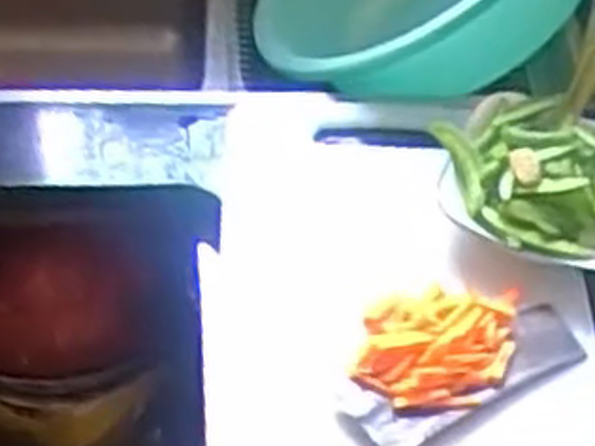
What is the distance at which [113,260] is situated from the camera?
1.214 metres

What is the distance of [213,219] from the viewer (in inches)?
39.69

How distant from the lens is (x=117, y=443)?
1509mm

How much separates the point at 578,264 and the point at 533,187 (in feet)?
0.228

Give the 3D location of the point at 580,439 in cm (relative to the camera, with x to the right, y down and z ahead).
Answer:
(21.5, 16.4, 90.0)

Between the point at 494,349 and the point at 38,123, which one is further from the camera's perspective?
the point at 38,123

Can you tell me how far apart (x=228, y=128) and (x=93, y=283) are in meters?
0.300

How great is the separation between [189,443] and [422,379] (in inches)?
23.17

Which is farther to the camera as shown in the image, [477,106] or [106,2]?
[106,2]

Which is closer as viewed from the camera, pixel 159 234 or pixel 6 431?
pixel 159 234

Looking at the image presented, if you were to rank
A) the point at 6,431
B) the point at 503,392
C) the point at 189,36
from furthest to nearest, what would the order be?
the point at 6,431
the point at 189,36
the point at 503,392

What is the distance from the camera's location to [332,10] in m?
1.325

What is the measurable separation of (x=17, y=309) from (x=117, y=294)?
0.144 meters

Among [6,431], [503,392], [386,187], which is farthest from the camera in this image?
[6,431]

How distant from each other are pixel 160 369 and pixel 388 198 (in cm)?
44.7

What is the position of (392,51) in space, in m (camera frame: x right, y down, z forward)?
(0.080, -0.144, 1.023)

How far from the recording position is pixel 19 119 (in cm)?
102.6

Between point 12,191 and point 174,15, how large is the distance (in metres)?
0.392

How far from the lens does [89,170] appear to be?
1.033 meters

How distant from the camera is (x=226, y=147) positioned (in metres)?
1.044

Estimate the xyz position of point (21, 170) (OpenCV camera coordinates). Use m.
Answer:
(-0.227, -0.043, 0.984)

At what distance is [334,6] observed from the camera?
132.2 centimetres

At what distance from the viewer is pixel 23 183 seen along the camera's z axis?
0.991 m
